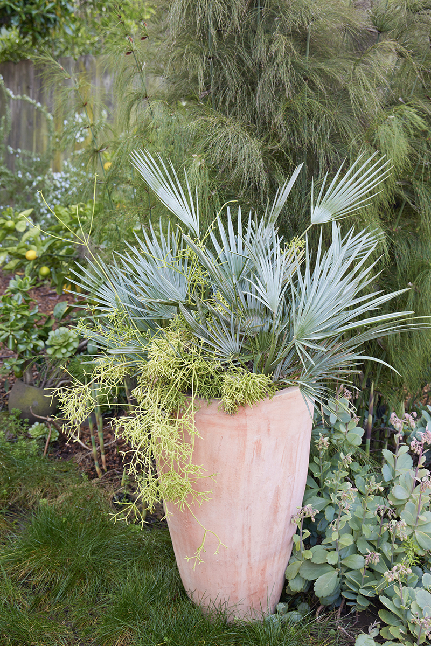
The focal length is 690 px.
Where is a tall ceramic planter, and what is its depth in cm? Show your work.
Position in the image: (245, 504)
Opposite edges: (224, 609), (278, 391)
Apparent size = √((278 - 224)² + (609 - 391)²) = 225 px
Real size ≈ 67.0 cm
Depth = focal length × real size / apparent size = 690 × 67.0 / 225 = 205.5 cm
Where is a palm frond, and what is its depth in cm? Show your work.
Position in the image: (348, 190)
Opposite edges: (311, 219), (389, 160)
Apparent size = √((389 - 311)² + (219 - 160)²) = 98 px
Real size ≈ 29.5 cm
Depth = focal length × real size / apparent size = 690 × 29.5 / 98 = 207.7 cm
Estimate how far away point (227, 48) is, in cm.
253.9
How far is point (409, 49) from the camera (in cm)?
259.9
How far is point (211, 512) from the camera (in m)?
2.06
